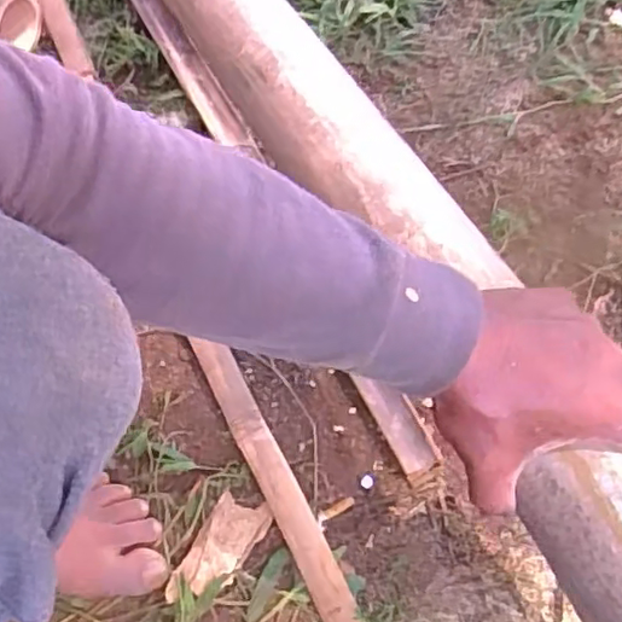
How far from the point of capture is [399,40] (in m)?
0.868

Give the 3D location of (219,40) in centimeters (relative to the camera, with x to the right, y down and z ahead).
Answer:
(-7.5, -21.4, 60.3)

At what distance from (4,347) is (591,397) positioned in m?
0.286

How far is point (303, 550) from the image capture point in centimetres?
56.8

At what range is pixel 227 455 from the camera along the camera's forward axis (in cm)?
61.3

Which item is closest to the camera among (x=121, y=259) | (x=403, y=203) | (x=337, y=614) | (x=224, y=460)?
(x=121, y=259)

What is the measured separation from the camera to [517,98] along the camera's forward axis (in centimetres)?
84.7

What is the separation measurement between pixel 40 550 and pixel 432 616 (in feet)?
1.367

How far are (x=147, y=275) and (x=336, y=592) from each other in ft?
1.134

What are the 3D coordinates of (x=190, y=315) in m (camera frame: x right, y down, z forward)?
(-0.056, 0.002, 0.335)

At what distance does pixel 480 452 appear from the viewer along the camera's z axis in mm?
387

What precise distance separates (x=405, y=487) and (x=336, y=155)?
282 mm

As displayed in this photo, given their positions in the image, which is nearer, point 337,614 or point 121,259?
point 121,259

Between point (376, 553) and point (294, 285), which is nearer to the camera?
point (294, 285)

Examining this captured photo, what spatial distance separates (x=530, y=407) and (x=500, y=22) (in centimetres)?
65.9

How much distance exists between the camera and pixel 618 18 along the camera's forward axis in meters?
0.920

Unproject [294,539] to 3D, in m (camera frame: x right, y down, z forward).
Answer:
(-0.014, 0.183, 0.573)

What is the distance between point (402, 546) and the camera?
0.594 metres

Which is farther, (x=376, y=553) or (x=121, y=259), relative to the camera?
(x=376, y=553)

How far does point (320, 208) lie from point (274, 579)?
1.094 ft

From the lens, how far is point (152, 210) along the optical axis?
0.307 meters

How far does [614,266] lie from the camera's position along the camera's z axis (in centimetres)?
73.6

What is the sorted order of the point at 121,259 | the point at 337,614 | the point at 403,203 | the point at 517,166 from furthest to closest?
1. the point at 517,166
2. the point at 337,614
3. the point at 403,203
4. the point at 121,259
